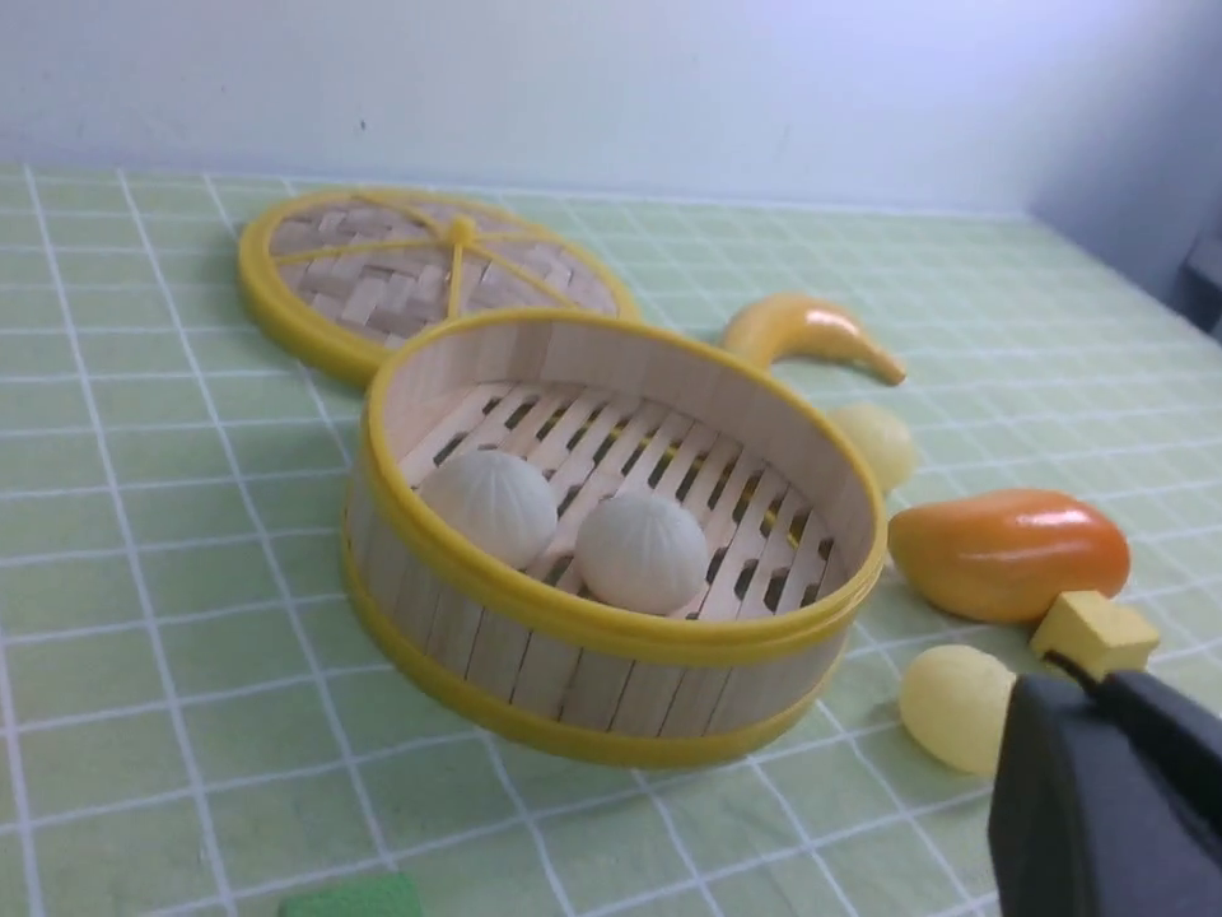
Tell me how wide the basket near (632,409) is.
The basket near (632,409) is approximately 0.195 m in width.

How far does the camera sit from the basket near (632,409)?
Relative to the camera, the basket near (632,409) sits at a depth of 0.553 m.

